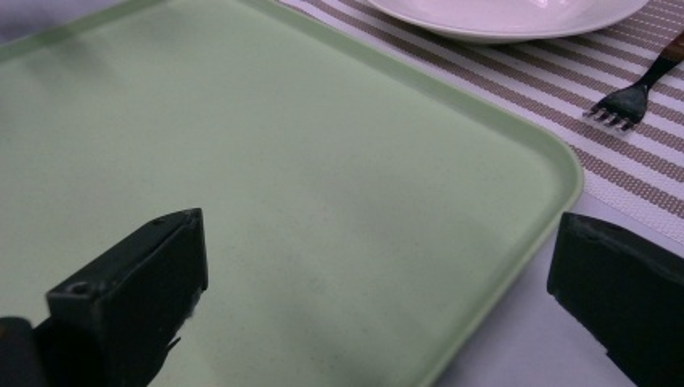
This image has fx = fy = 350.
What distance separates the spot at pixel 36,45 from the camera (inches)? 11.2 in.
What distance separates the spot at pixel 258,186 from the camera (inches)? 7.2 in.
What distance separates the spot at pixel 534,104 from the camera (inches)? 8.4 in.
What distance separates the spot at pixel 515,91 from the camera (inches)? 8.7 in.
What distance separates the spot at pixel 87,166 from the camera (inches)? 8.0 in.
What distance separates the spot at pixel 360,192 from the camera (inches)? 7.0 in.
